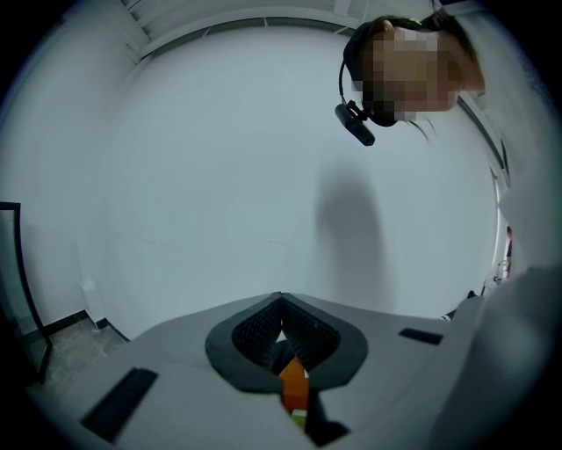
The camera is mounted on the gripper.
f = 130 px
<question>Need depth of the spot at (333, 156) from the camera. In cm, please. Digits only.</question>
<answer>33.5</answer>
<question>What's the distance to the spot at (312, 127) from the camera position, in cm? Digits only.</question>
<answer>33.6</answer>
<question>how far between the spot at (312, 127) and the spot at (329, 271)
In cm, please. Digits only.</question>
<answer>41.4</answer>
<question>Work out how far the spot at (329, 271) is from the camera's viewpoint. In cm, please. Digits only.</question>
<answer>31.6</answer>
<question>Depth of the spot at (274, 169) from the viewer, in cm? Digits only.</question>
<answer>33.9</answer>
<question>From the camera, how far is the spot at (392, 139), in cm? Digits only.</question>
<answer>32.6</answer>
